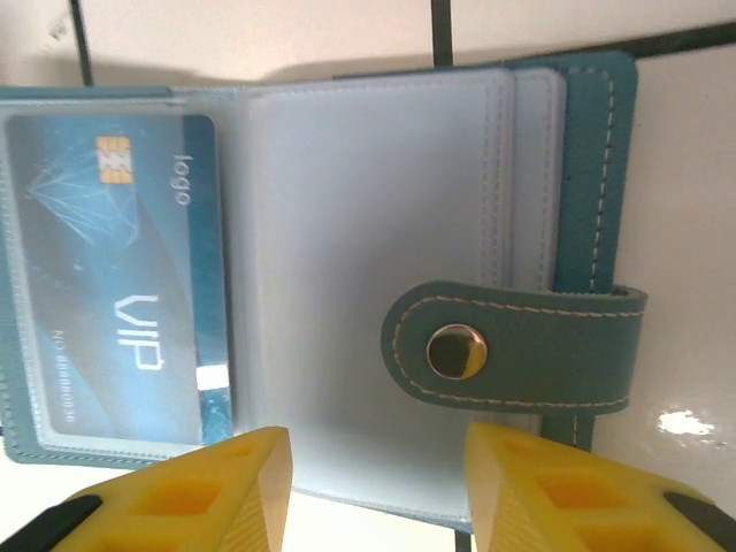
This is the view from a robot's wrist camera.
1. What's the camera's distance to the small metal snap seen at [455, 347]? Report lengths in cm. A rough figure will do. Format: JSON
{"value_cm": 8}
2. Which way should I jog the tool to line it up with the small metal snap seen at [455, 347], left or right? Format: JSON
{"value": "right"}
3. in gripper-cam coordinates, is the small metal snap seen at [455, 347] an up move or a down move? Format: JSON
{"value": "up"}
